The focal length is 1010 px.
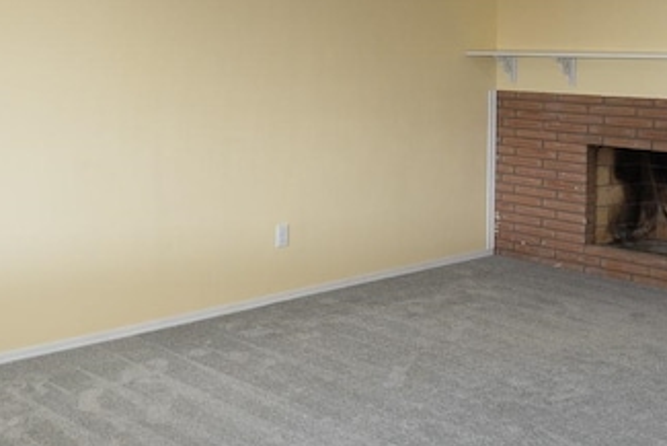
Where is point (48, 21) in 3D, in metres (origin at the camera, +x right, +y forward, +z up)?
(-1.19, 4.11, 0.84)

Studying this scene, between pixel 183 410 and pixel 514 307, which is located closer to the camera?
pixel 183 410

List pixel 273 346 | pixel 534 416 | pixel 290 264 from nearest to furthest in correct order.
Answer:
pixel 534 416 → pixel 273 346 → pixel 290 264

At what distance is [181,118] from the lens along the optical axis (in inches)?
182

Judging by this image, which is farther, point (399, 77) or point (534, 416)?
point (399, 77)

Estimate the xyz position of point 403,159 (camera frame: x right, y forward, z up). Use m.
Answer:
(0.39, 5.62, 0.36)

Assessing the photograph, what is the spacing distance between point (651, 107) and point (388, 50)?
4.66 ft

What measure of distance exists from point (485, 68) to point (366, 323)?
2.01m

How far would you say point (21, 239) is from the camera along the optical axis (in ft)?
13.7

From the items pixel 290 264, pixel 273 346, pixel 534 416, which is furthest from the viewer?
pixel 290 264

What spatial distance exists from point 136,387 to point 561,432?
1584 mm

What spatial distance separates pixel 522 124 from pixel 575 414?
2632 mm

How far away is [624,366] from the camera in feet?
13.6

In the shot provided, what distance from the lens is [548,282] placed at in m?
5.49

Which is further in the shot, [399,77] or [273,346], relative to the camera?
[399,77]

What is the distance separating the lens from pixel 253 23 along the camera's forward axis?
481 cm

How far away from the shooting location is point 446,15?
5.71 meters

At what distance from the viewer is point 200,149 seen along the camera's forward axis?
15.4 feet

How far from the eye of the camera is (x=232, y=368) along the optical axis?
411 cm

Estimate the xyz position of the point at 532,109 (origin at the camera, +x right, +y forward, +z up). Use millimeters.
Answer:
(1162, 5881, 662)

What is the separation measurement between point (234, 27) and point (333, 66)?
2.16ft

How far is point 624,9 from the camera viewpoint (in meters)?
5.41

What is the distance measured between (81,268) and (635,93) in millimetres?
3046
